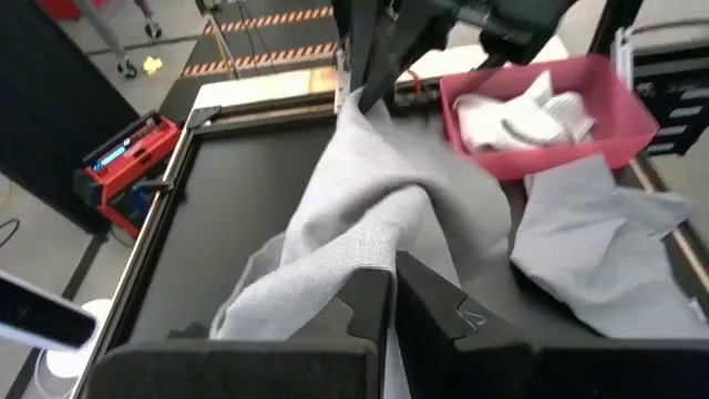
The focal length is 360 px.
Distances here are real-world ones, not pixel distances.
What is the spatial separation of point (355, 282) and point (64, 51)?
188.9 cm

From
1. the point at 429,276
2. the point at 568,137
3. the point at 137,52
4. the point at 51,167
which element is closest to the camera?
the point at 429,276

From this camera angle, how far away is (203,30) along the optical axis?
2902mm

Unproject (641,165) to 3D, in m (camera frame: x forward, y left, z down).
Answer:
(0.502, -0.402, -0.053)

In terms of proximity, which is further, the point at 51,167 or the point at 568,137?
the point at 51,167

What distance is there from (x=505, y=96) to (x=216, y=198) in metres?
0.52

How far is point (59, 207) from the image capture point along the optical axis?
149.8 cm

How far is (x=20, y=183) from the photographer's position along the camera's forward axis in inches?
54.14

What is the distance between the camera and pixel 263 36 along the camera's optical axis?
104.62 inches

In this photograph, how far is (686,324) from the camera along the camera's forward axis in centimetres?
36.2

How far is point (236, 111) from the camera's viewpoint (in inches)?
28.27

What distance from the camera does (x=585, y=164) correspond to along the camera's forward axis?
467mm

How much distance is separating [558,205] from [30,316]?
5.232 ft

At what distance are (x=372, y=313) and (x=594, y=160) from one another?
0.51 m

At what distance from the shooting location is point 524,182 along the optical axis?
1.702 ft

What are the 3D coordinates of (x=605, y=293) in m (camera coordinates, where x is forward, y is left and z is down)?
(0.392, -0.273, 0.100)

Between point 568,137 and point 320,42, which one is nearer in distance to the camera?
point 568,137

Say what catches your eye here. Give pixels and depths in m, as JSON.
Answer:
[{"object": "grey towel", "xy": [371, 257], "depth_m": 0.098}]
